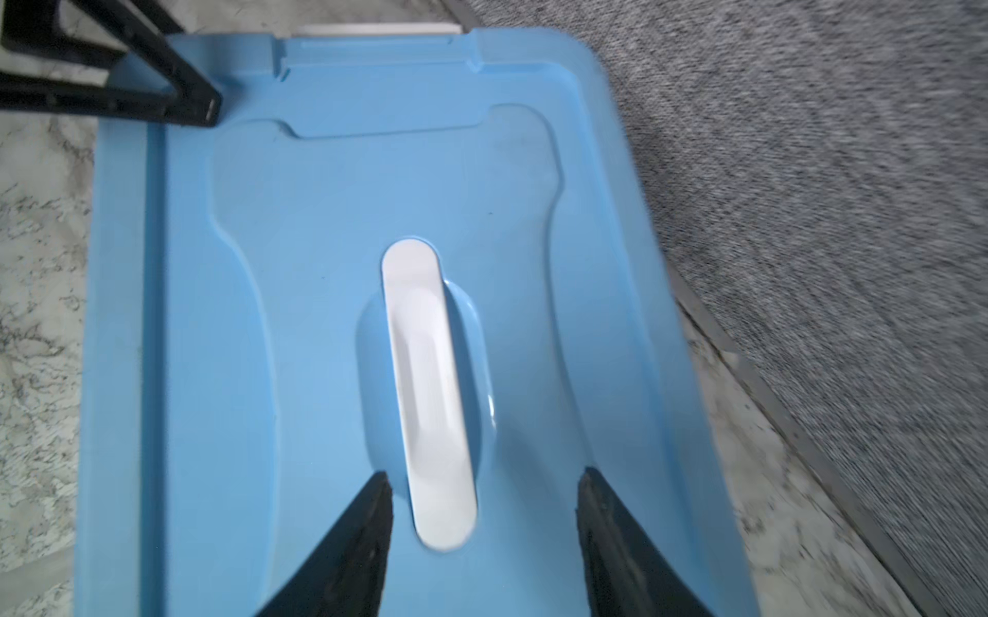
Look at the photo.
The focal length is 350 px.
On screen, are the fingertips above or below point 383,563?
above
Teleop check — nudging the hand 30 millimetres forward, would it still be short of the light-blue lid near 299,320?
yes
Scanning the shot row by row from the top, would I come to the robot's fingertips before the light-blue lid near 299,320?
no
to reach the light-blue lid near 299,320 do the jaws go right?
no
